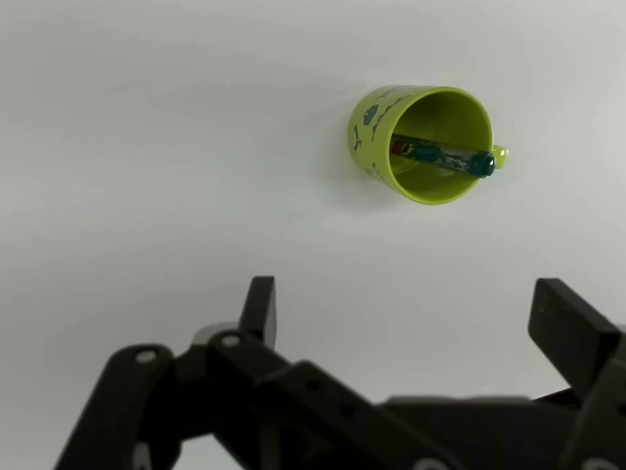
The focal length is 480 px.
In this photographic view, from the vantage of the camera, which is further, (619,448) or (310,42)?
(310,42)

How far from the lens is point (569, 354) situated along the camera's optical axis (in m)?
0.137

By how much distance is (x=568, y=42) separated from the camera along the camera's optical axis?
1.464ft

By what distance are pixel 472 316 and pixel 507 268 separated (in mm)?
65

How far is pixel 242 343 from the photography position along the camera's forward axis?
4.50 inches

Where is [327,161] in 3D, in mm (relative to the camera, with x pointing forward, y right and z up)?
(430, 13, 66)

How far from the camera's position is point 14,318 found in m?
0.411

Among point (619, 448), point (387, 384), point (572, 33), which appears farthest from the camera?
point (387, 384)

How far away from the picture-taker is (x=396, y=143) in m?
0.386

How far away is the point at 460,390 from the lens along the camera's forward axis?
0.556 m

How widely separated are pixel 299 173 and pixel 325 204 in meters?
0.039

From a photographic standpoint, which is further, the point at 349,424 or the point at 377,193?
the point at 377,193

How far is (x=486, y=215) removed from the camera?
48.6cm

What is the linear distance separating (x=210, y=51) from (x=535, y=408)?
35.9cm

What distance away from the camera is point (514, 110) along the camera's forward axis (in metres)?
0.456

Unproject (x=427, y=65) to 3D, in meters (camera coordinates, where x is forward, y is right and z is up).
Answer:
(0.423, 0.101, 0.150)

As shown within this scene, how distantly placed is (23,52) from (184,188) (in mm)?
149

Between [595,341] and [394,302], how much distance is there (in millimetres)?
372

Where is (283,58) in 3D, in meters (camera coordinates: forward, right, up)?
(0.394, -0.024, 0.145)

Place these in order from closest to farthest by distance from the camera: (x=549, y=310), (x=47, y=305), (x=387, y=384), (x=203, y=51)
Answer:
1. (x=549, y=310)
2. (x=203, y=51)
3. (x=47, y=305)
4. (x=387, y=384)

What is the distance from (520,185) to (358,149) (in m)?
0.192

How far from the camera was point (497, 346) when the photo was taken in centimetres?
54.7

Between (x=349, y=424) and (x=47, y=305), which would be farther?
(x=47, y=305)
